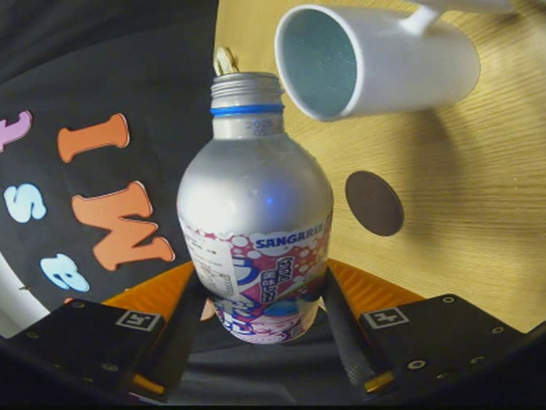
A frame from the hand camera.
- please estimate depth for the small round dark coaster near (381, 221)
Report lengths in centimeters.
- Maybe 20.4 cm.
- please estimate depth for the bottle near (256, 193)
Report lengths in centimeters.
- Maybe 8.6 cm.
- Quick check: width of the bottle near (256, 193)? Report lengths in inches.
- Probably around 2.3 in.
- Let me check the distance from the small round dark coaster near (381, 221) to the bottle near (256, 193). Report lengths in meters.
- Looks like 0.166 m.
